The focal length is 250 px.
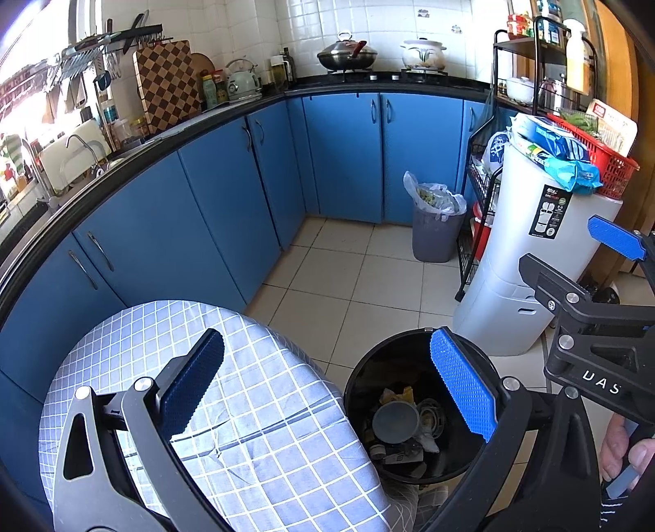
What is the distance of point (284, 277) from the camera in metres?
1.213

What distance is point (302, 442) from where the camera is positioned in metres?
0.195

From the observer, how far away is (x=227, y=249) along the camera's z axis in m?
0.886

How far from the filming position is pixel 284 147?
113.3 cm

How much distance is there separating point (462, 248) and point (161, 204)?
46.21 inches

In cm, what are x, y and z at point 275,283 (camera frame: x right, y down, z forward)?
(-24.1, 9.6, 119.3)

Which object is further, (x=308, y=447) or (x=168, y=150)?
(x=168, y=150)

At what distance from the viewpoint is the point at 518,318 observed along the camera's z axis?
2.063ft

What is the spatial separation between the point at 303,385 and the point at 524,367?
3.192ft

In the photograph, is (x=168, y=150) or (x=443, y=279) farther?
(x=443, y=279)

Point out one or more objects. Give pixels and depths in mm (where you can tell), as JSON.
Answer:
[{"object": "blue checked cloth", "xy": [262, 441], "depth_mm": 196}, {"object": "black round trash bin", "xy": [360, 393]}, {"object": "black rack", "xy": [503, 102], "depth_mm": 610}, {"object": "grey cup", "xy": [395, 421], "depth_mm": 380}, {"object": "plastic bag", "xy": [449, 204], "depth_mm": 980}, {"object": "white container", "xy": [513, 249], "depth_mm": 510}]

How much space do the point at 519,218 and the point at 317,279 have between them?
2.949ft

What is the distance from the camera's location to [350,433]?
198 millimetres

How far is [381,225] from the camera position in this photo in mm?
1438

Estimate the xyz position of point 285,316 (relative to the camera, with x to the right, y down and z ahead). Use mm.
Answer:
(-175, 223, 1051)

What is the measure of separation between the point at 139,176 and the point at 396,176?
1094mm

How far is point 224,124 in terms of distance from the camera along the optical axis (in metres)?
0.732

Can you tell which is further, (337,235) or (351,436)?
(337,235)
